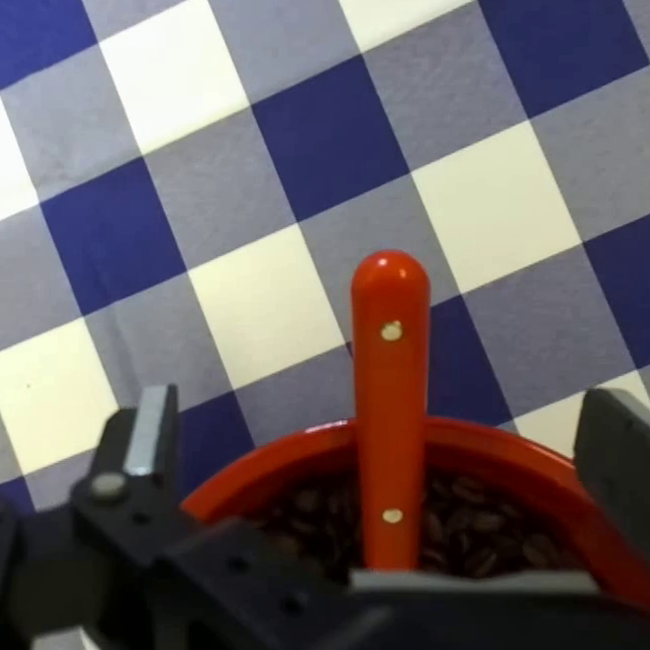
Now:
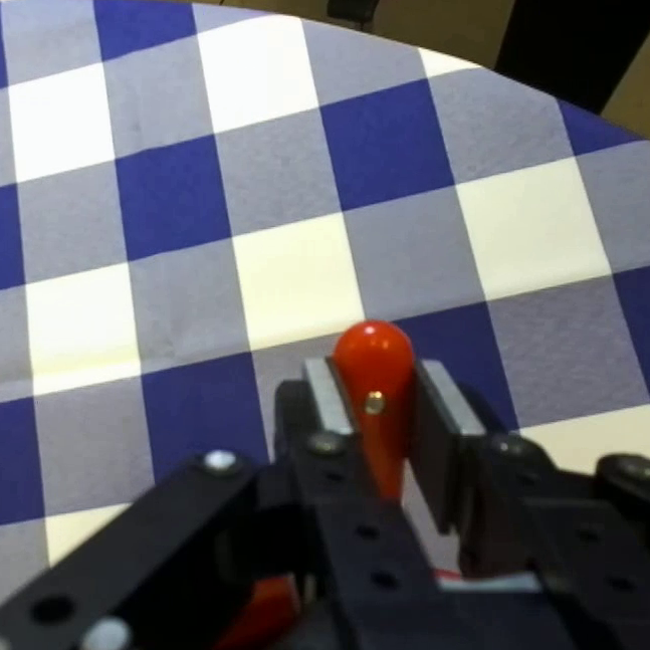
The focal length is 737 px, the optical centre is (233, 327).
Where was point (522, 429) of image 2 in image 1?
[414, 171]
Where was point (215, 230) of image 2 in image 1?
[80, 39]
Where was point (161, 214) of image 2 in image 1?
[21, 33]
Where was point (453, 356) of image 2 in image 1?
[341, 115]
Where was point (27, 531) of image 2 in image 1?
out of view
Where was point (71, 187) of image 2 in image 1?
out of view
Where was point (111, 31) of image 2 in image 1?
out of view
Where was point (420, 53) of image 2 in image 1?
out of view
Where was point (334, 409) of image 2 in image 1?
moved
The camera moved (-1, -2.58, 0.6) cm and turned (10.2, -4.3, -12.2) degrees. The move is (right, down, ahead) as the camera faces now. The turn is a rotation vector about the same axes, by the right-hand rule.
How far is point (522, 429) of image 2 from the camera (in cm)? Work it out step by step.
In image 1: (414, 171)
Lens distortion: small
Without the rotation = (414, 171) rotated by (-10.2, 4.3, 12.2) degrees = (485, 349)
Parallax in y = 349 − 429 = -80 px
Pixels from centre = 349 − 327 = 22 px
Depth = (focal length × move down − pixels from centre × move ahead) ÷ parallax = (737 × (-2.58) − 22 × 0.6) ÷ (-80) = (-1901.46 − 13.2) ÷ (-80) = -1914.66 ÷ (-80) = 23.9 cm
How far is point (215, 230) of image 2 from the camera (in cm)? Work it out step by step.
In image 1: (80, 39)
Lens distortion: small
Without the rotation = (80, 39) rotated by (-10.2, 4.3, 12.2) degrees = (190, 165)
Parallax in y = 165 − 230 = -65 px
Pixels from centre = 165 − 327 = -162 px
Depth = (focal length × move down − pixels from centre × move ahead) ÷ parallax = (737 × (-2.58) − (-162) × 0.6) ÷ (-65) = (-1901.46 − (-97.2)) ÷ (-65) = -1804.26 ÷ (-65) = 27.8 cm
